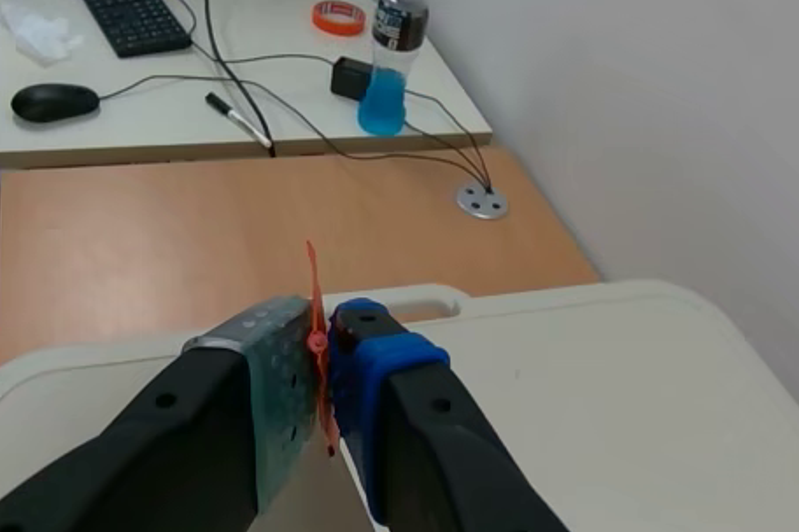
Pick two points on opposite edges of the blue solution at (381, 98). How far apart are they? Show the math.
Real size ~ 9.2 cm
Opposite edges: (381, 69), (381, 135)
Size in the image = 135 - 69 = 66 px
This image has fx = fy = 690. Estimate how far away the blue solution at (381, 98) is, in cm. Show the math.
Depth = focal length * real size / size in the image = 690 * 9.2 / 66 = 96.2 cm
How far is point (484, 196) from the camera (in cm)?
94.9
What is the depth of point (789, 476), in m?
0.449
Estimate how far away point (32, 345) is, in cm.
66.5
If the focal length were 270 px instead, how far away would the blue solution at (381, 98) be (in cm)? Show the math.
Depth = focal length * real size / size in the image = 270 * 9.2 / 66 = 37.6 cm
